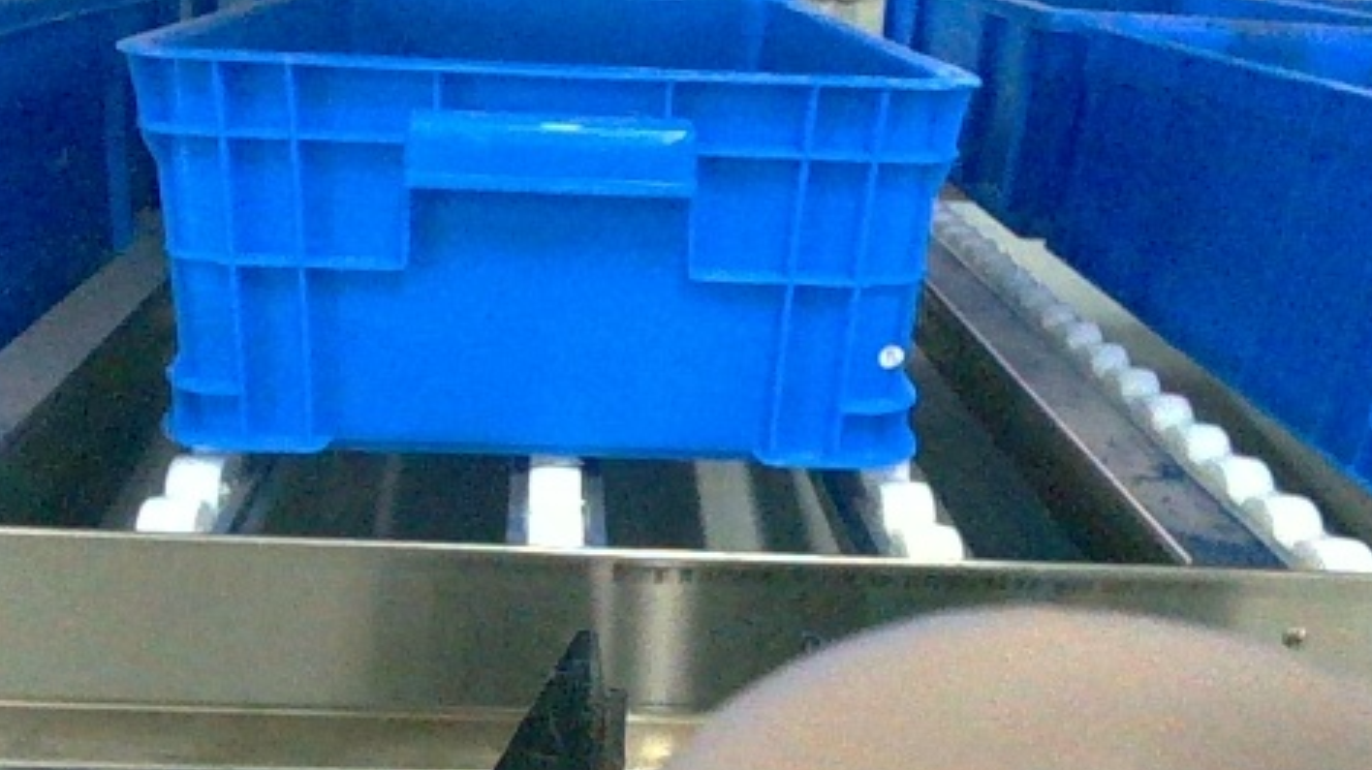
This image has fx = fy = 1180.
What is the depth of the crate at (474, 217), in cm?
44.2
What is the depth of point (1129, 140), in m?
0.727
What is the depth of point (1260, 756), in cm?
6.4
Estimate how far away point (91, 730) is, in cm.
41.6
